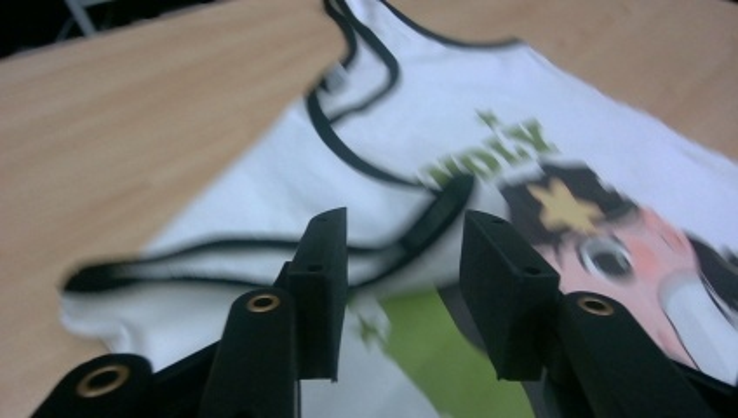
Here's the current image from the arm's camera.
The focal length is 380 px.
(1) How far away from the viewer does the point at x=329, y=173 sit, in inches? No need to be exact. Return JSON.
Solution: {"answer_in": 8}
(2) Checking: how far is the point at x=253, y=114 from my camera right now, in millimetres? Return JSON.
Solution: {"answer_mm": 255}
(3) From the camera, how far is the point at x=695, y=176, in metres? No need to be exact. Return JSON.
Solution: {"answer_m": 0.22}
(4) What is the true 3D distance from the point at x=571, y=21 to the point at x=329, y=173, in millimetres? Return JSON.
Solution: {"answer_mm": 307}
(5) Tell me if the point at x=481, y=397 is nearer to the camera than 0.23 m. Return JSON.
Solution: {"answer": true}
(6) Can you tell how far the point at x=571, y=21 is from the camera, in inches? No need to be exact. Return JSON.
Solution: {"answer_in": 14}
